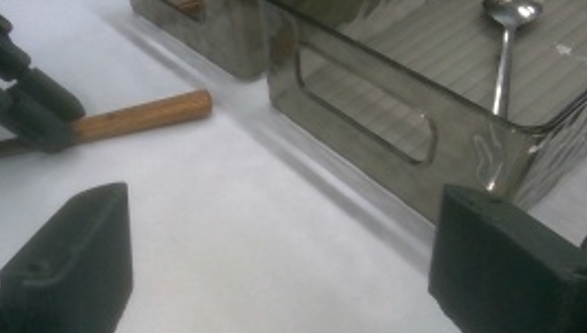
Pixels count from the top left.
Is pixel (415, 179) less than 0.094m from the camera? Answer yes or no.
no
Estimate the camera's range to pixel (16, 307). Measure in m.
Estimated at 0.061m.
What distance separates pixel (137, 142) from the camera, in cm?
Approximately 28.2cm.
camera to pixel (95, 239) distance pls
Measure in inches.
Its depth is about 3.0in.
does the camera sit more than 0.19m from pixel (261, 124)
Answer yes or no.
yes
